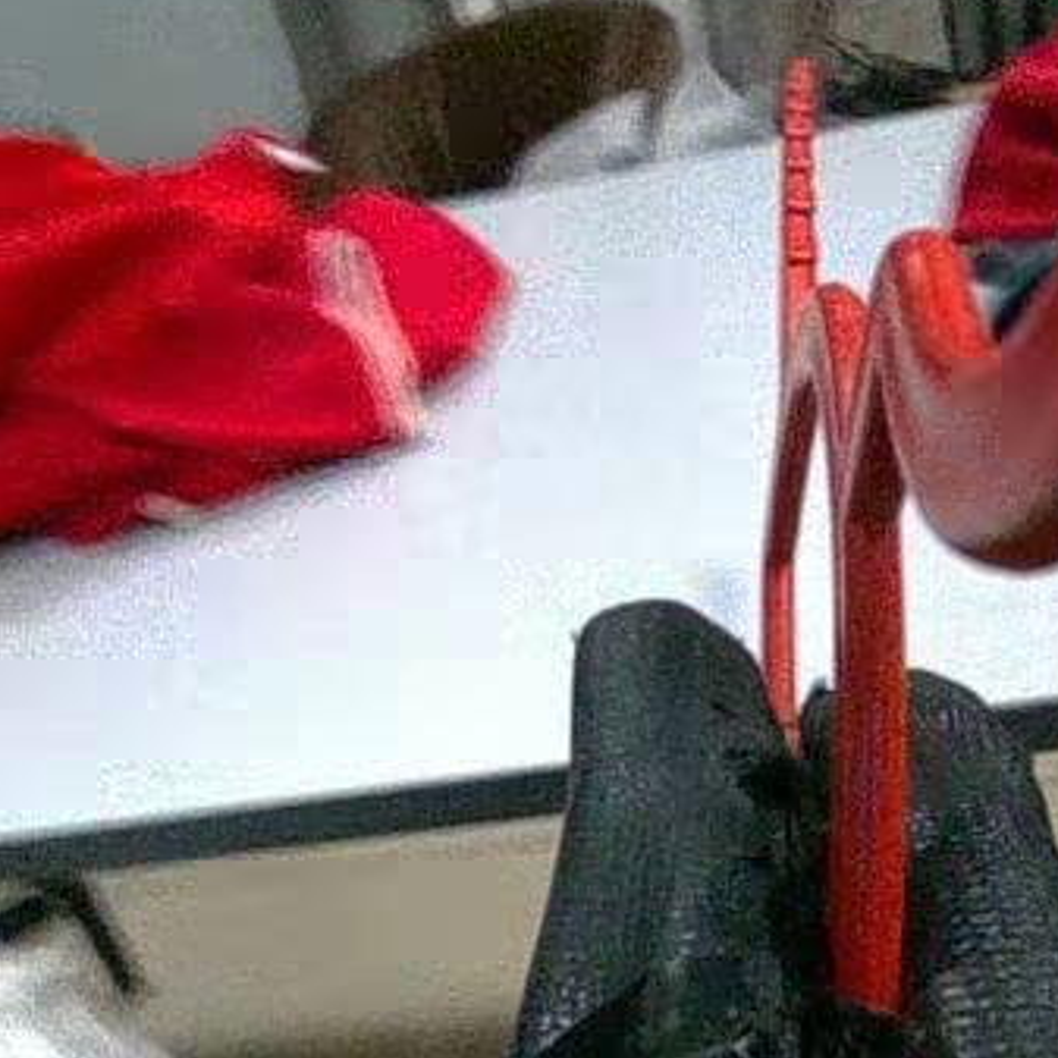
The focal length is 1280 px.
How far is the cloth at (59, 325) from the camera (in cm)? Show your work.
Physical size ≈ 16.0 cm
Opposite edges: (5, 138), (119, 530)
Apparent size = sqrt((119 - 5)^2 + (530 - 138)^2) = 408 px
Distance from the camera = focal length * physical size / apparent size = 1280 * 16.0 / 408 = 50.2 cm
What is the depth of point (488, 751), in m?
0.331
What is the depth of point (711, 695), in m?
0.078
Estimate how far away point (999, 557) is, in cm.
6.1
